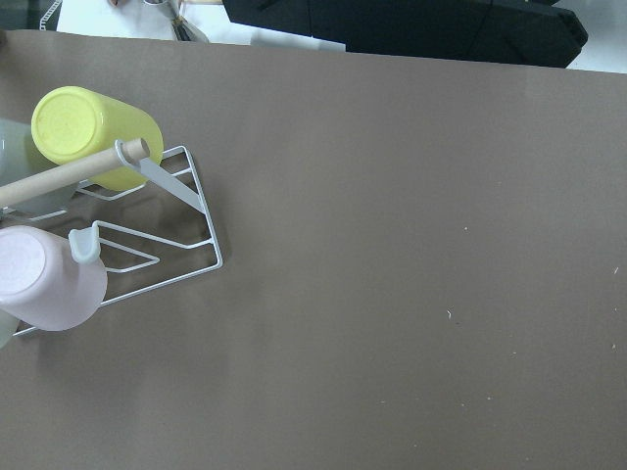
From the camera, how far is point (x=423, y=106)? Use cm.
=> Its depth is about 47.1 cm.
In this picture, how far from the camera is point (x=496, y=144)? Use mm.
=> Looks like 461 mm.
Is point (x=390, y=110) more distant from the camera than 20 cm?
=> Yes.
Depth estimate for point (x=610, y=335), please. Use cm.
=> It's about 42.9 cm away.
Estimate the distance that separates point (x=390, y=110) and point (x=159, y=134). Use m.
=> I get 0.231 m.
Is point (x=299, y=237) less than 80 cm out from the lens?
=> Yes.
